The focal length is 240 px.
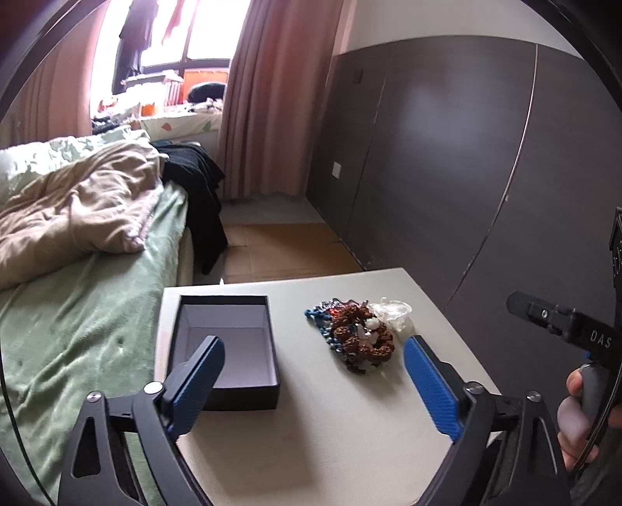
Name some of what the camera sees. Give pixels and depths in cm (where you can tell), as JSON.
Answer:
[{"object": "bed", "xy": [78, 311]}, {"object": "white table", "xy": [331, 420], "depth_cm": 21.8}, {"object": "brown beaded bracelet", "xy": [362, 339]}]

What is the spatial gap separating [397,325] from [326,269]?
2.827 ft

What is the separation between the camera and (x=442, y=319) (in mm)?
362

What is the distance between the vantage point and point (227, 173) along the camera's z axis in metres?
1.452

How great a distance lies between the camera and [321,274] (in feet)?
3.726

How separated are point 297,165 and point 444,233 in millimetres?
1195

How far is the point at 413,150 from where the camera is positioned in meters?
0.793

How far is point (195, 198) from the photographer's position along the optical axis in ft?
2.509

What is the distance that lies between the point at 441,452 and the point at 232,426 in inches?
9.28

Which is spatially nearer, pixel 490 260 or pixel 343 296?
pixel 343 296

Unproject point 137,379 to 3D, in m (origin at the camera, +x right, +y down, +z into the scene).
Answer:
(-0.204, 0.126, 0.200)

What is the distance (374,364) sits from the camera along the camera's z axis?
0.917ft

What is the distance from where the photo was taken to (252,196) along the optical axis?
166.2 centimetres

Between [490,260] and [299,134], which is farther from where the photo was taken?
[299,134]

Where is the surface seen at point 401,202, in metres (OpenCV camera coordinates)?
(0.363, -0.276, 0.907)

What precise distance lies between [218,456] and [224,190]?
5.344ft

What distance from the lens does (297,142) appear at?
4.827 feet

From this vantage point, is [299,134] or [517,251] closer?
[517,251]
